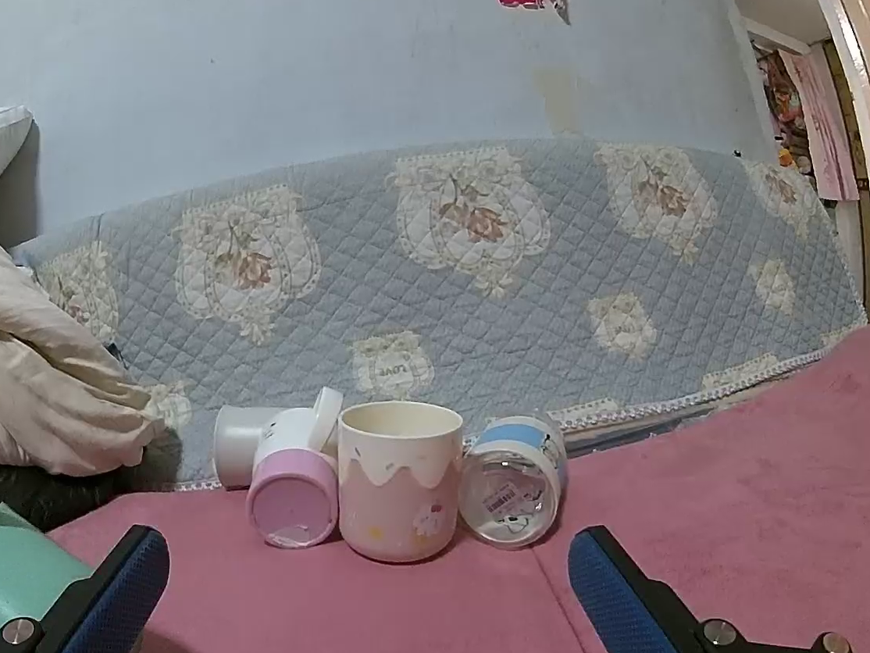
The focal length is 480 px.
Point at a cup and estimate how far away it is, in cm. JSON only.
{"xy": [398, 449], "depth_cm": 28.3}
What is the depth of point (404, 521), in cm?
29.3
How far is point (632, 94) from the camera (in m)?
0.589
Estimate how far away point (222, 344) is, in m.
0.578
